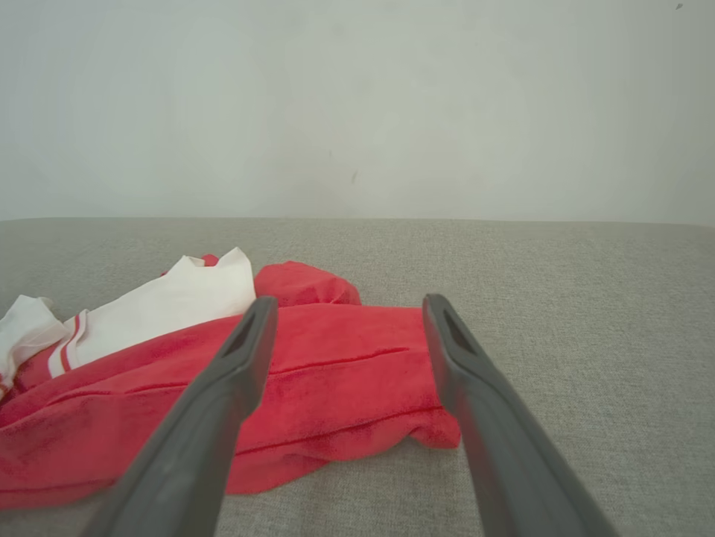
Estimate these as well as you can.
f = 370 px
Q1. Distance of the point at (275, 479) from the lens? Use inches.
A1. around 6.6 inches

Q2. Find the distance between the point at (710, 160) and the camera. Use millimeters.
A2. around 466 millimeters

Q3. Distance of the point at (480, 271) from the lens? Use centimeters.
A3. around 30.8 centimeters

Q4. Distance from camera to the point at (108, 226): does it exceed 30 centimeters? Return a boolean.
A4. true

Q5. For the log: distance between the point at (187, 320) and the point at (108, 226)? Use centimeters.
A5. around 31.9 centimeters

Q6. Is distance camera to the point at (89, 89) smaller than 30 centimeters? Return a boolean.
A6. false

